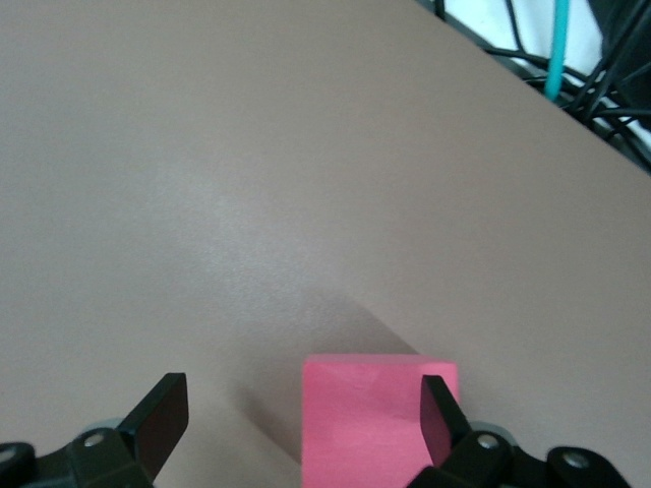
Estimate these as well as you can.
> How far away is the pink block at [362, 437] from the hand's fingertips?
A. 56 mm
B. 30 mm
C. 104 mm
B
